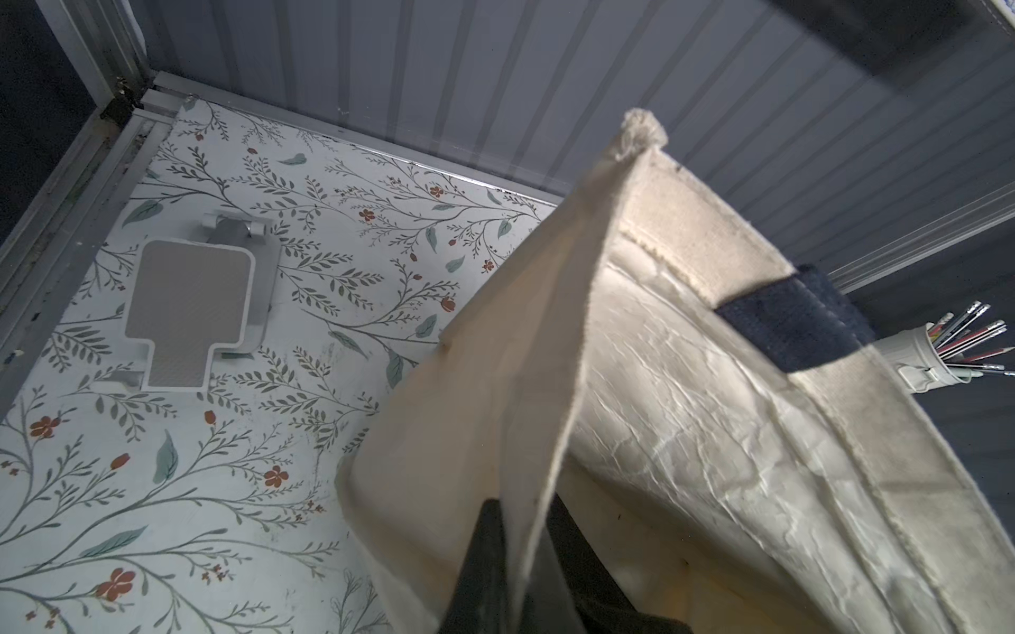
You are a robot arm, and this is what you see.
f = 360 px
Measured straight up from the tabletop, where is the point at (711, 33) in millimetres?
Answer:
228
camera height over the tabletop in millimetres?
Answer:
334
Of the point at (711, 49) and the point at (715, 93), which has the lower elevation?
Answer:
point at (715, 93)
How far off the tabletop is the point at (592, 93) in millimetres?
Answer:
130
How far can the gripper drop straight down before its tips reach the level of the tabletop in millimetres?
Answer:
234
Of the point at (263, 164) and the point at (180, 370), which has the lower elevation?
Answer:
point at (263, 164)
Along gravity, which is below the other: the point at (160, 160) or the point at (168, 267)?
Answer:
point at (160, 160)
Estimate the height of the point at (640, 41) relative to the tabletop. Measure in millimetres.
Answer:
195
